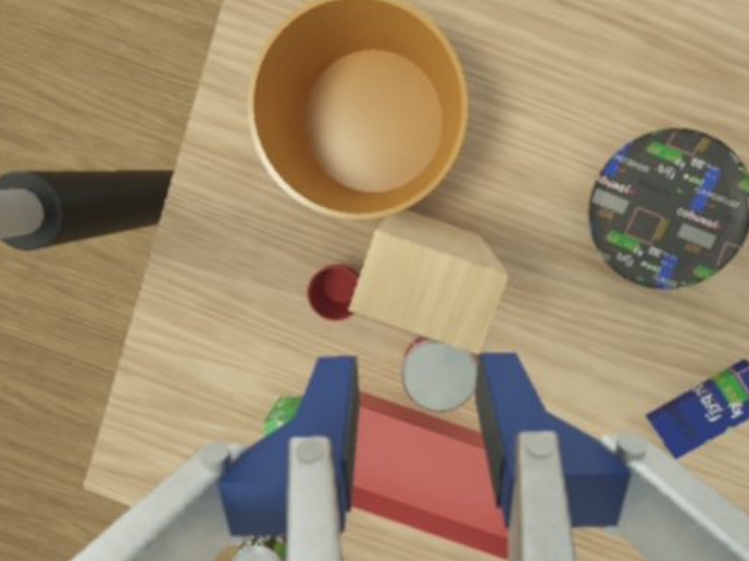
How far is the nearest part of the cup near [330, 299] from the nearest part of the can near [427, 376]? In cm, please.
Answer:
7.5
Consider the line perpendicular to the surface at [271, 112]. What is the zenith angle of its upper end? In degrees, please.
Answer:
84
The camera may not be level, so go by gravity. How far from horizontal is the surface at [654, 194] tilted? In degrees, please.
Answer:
0
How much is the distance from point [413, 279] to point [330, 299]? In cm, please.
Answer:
24.3
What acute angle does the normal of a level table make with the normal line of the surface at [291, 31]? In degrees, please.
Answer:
85
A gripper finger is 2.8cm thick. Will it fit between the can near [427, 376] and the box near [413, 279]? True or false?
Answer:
True
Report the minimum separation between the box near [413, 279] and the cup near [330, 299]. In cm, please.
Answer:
2.3
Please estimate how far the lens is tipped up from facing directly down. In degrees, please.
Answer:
14
